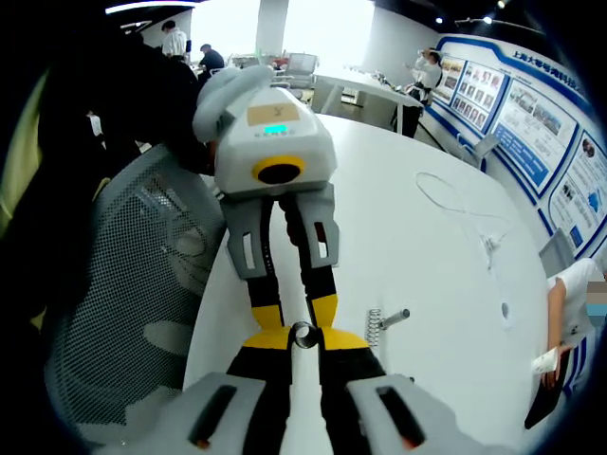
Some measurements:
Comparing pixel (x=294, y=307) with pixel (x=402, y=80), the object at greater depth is pixel (x=402, y=80).
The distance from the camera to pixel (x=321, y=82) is 2.05 meters.
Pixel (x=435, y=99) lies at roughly 2.66 meters from the camera.
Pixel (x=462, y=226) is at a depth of 0.39 meters.
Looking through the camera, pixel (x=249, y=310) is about 0.23 meters away.
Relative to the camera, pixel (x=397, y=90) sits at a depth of 1.65 meters.
